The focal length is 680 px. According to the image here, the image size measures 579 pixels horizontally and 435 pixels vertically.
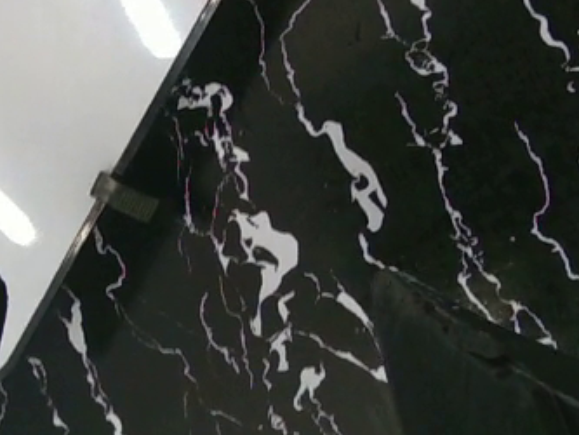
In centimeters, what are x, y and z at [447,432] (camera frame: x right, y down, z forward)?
(2.5, 3.4, 11.3)

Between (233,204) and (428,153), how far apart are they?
0.093 metres

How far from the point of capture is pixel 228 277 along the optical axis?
1.064 feet

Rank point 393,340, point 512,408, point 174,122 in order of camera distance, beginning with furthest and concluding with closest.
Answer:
point 174,122, point 393,340, point 512,408

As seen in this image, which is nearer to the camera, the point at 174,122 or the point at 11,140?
the point at 11,140

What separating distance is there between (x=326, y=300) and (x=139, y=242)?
104 mm

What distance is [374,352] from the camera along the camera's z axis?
11.62 inches

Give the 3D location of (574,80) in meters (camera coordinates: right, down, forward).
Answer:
(0.105, -0.051, 0.266)

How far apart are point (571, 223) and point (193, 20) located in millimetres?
173

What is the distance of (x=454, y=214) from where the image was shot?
0.283 meters

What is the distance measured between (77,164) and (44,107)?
0.030 metres

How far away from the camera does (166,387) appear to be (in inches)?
13.32

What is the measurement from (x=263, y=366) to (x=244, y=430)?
0.107ft

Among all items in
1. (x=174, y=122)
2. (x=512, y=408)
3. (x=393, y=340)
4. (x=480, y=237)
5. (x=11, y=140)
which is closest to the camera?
(x=512, y=408)

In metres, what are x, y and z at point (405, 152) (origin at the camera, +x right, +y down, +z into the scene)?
(0.048, -0.027, 0.291)

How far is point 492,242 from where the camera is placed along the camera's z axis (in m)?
0.277

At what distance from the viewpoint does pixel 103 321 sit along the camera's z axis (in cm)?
35.5

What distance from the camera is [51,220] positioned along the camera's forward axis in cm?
31.3

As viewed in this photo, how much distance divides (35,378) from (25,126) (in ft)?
0.511

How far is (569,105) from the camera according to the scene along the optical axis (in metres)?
0.266

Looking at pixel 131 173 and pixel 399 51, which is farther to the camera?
pixel 131 173

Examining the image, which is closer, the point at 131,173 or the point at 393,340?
the point at 393,340

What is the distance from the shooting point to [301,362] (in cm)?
30.9
